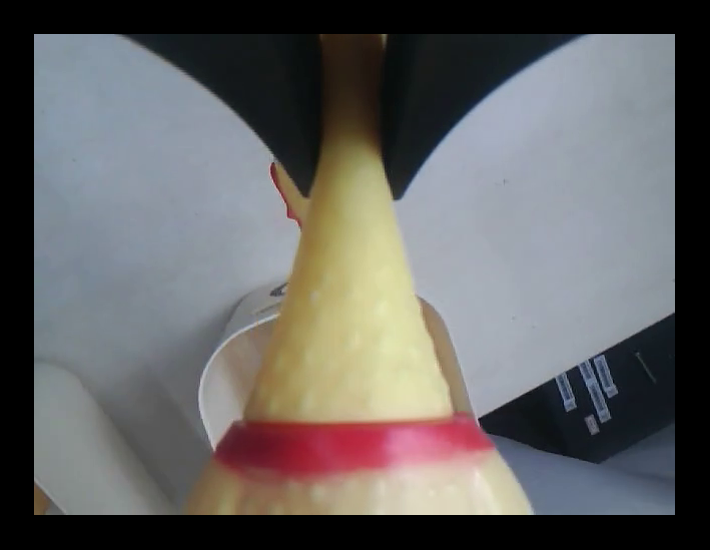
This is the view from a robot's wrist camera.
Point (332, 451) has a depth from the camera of 67 millimetres.
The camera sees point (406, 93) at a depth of 74 millimetres.
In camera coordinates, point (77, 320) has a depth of 436 millimetres.
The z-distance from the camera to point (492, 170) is 464 millimetres.
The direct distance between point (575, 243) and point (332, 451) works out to 490 millimetres.
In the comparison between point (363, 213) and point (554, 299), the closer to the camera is point (363, 213).
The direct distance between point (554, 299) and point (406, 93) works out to 479 millimetres.
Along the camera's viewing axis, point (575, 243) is 497 millimetres out.
